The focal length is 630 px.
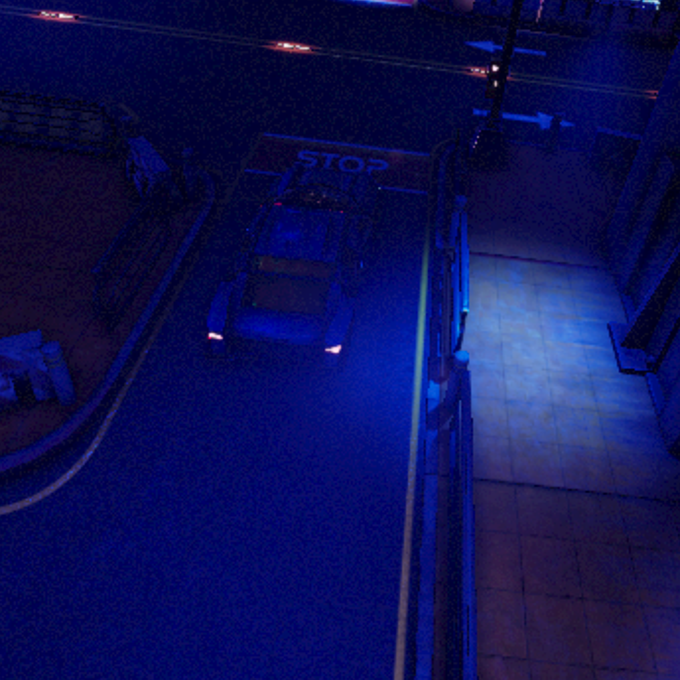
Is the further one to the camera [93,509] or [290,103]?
[290,103]

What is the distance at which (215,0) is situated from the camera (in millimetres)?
22032

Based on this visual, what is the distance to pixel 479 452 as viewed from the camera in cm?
891

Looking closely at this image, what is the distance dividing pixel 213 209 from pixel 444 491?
7562 millimetres

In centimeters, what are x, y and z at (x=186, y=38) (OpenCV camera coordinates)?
(-477, -952, 1934)

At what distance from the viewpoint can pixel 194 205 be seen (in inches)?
501

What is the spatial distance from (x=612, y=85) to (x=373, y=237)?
12.7 m

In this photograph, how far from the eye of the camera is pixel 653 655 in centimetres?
716

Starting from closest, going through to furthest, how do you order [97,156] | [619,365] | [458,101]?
1. [619,365]
2. [97,156]
3. [458,101]

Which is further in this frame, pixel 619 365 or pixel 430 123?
pixel 430 123

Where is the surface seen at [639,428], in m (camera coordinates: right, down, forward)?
(4.50, 1.29, 9.22)

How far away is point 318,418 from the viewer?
31.2 ft

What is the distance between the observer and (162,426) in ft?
30.7

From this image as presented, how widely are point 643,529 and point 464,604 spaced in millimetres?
3313

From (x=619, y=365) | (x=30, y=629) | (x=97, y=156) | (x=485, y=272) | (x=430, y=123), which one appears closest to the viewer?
(x=30, y=629)

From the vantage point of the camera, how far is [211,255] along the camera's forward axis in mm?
11992

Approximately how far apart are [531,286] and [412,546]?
5.42 meters

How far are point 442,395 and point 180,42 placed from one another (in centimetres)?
1525

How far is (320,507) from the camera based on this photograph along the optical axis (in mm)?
8560

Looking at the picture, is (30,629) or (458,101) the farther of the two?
(458,101)

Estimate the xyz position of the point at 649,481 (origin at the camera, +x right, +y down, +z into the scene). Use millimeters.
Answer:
(4304, 1925, 8619)

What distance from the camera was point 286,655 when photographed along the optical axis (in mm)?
7397

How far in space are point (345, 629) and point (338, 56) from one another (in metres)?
16.8
